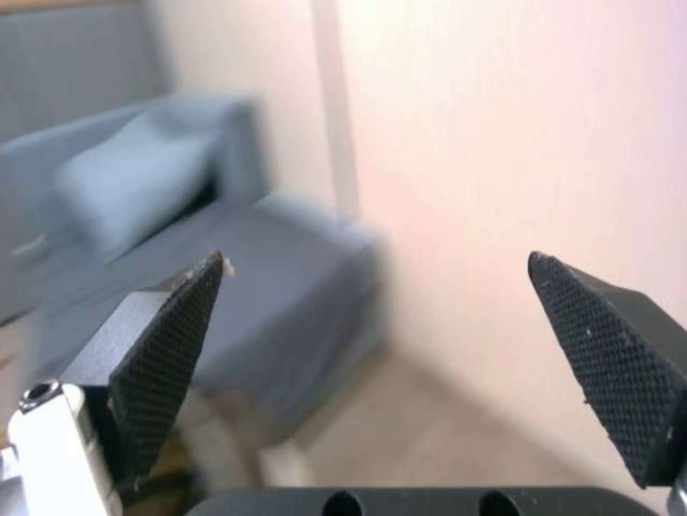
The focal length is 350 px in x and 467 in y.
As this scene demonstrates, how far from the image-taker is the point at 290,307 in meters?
0.70
